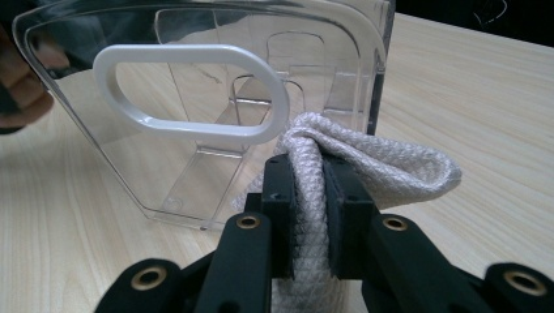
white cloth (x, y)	(374,163)
